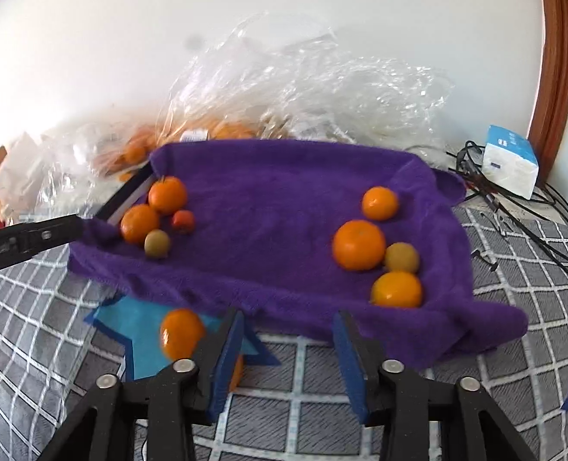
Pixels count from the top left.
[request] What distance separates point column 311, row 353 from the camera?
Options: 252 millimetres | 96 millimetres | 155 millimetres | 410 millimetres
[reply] 155 millimetres
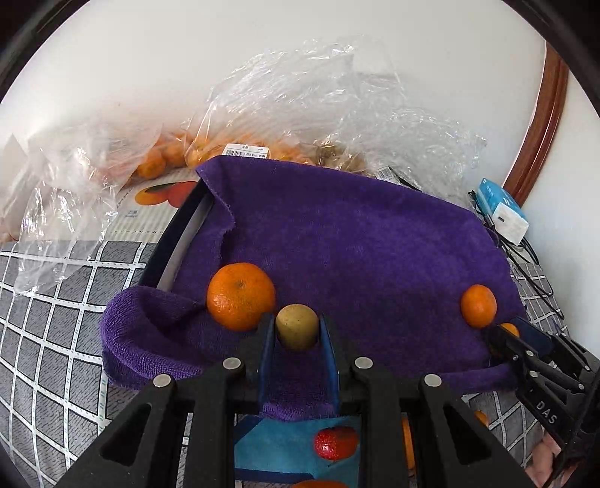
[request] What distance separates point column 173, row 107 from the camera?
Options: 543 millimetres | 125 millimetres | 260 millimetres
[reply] 260 millimetres
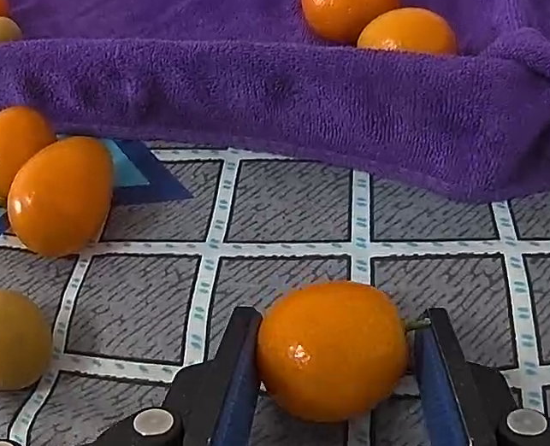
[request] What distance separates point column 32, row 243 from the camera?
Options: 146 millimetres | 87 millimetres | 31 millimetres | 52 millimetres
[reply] 146 millimetres
